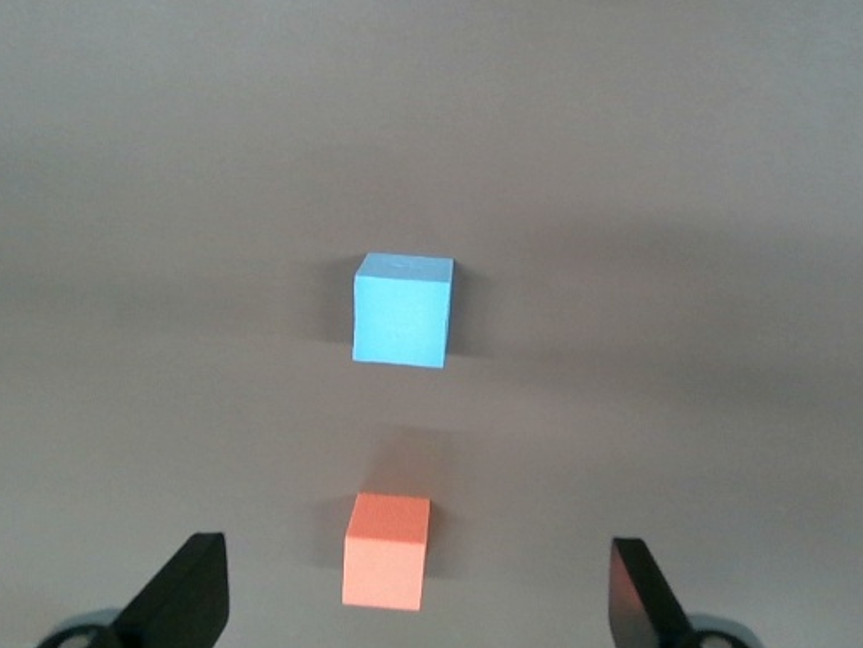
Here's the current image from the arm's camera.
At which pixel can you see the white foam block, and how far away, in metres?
This photo doesn't show any white foam block.
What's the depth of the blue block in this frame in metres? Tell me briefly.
It's roughly 0.421 metres from the lens.
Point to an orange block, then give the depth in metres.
(388, 549), 0.488 metres
